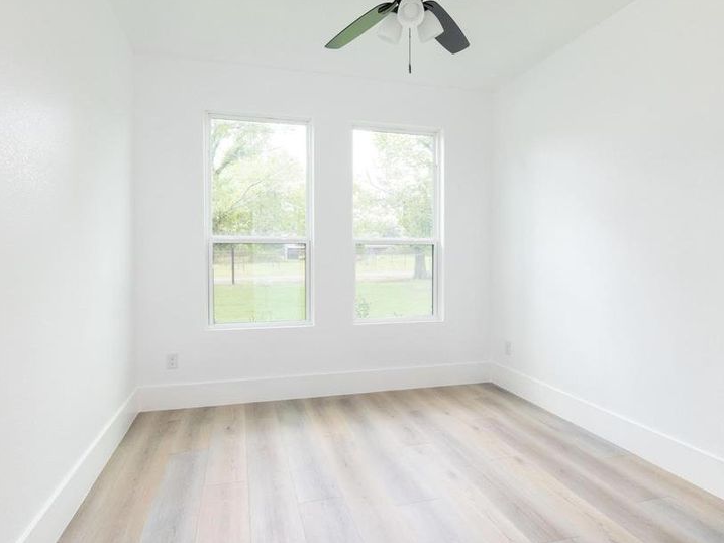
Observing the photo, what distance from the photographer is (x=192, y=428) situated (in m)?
2.83

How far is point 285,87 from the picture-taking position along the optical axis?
10.9 ft

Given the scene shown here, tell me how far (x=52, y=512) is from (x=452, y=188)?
3437mm

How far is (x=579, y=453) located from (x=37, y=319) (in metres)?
2.86

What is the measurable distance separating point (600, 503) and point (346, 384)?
1985 millimetres

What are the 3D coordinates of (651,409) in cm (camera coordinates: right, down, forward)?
(167, 79, 244)

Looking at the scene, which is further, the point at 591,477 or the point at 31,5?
the point at 591,477

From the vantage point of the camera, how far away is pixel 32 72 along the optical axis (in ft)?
5.10

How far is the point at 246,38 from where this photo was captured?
2.83 meters

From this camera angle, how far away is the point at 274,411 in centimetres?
314

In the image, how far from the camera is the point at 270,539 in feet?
5.73

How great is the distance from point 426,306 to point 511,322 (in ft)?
2.46

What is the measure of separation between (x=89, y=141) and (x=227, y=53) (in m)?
1.37

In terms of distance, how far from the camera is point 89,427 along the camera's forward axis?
7.01 feet

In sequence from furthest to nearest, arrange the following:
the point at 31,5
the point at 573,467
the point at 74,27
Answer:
the point at 573,467
the point at 74,27
the point at 31,5

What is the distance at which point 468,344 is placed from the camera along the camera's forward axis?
12.8 feet

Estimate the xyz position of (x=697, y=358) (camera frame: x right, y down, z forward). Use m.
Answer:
(1.75, 0.45, 2.20)

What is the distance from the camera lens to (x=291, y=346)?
343 centimetres

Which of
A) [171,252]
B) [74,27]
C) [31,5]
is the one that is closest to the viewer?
[31,5]

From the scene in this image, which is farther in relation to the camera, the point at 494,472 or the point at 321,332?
the point at 321,332

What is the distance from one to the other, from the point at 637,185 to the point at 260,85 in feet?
9.01

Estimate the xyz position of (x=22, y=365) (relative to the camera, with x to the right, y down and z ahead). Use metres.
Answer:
(-1.22, 0.34, 1.48)

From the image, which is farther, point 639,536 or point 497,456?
point 497,456
